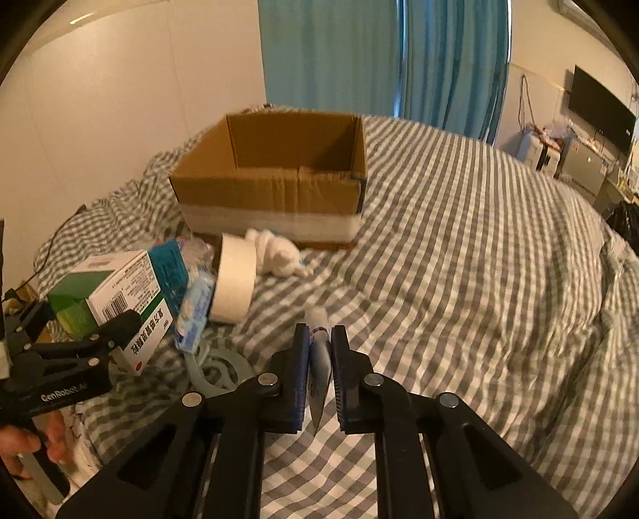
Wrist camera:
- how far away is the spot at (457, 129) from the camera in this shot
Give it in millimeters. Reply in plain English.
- The depth of the spot at (457, 129) is 1696 mm.
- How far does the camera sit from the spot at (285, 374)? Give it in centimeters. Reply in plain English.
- The spot at (285, 374) appears at a camera distance of 7.6 cm.
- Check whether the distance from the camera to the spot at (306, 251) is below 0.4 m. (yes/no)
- yes
